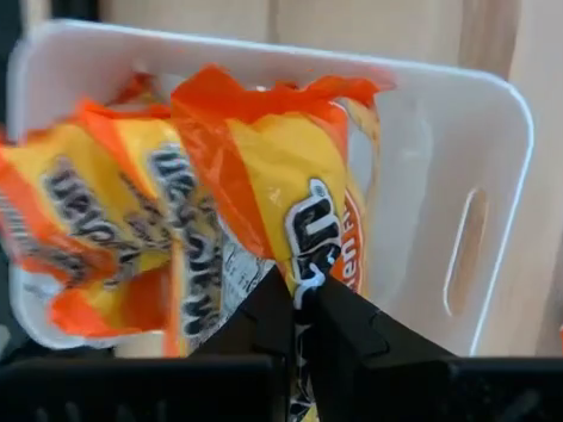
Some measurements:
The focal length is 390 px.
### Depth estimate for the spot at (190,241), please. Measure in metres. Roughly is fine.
0.13 meters

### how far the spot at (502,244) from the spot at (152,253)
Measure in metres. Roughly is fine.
0.20 meters

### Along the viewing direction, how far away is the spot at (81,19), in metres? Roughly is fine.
0.21 meters

